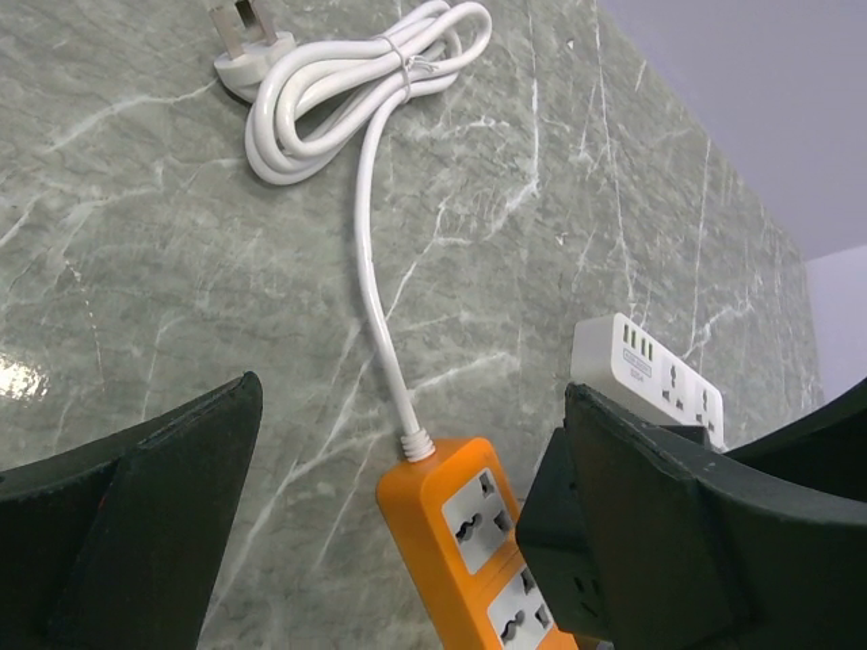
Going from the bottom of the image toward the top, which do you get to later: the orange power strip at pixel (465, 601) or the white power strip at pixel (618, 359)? the white power strip
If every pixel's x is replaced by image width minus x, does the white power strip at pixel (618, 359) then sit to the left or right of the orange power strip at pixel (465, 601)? left
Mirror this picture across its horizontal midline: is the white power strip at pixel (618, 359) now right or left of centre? right
